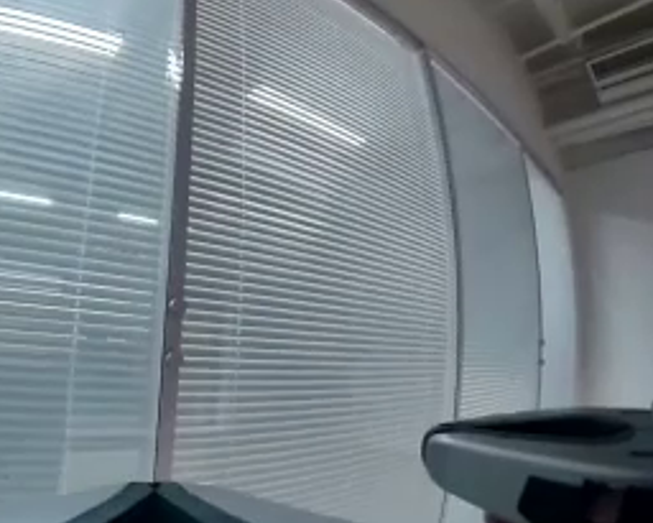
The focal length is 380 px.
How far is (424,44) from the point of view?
1561mm

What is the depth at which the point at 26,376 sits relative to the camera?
42.7 centimetres

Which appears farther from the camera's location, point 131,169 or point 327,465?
point 327,465

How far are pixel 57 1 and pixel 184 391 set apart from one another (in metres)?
0.80

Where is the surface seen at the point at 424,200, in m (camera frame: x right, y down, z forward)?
(0.306, -0.188, 1.289)

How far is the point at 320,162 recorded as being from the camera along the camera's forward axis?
97.4 cm

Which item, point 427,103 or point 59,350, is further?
point 427,103

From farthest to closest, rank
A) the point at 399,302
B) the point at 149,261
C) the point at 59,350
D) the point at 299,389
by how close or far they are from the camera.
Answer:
the point at 399,302
the point at 299,389
the point at 149,261
the point at 59,350

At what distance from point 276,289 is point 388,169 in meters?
0.57

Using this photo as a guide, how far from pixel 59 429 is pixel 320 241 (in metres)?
0.67

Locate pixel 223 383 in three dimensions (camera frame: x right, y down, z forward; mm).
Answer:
(-179, 227, 676)

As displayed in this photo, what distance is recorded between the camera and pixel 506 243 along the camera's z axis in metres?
1.68

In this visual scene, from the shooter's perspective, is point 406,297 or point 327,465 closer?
point 327,465

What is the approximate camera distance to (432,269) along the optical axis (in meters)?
1.25

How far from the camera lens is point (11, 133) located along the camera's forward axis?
1.529ft

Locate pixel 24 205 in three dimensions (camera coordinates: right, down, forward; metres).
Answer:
(-0.450, -0.104, 0.468)

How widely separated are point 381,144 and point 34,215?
959mm

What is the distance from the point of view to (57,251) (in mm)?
497

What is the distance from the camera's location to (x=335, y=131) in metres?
1.04

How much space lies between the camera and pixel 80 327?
505mm

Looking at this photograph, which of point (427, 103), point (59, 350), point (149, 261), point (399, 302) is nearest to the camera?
point (59, 350)

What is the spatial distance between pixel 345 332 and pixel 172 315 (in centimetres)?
44.0

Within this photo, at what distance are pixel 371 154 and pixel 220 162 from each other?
1.662 ft
